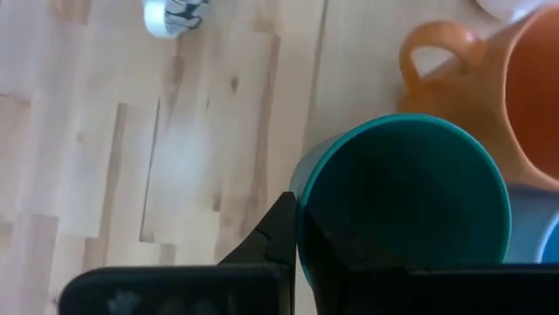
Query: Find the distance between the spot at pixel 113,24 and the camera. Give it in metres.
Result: 0.324 metres
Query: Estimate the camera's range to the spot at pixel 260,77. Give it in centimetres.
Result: 35.0 centimetres
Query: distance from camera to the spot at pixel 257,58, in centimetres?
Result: 35.0 centimetres
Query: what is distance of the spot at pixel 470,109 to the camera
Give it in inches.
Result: 5.5 inches
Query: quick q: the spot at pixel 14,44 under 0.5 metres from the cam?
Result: yes
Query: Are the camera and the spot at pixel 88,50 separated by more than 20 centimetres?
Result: yes
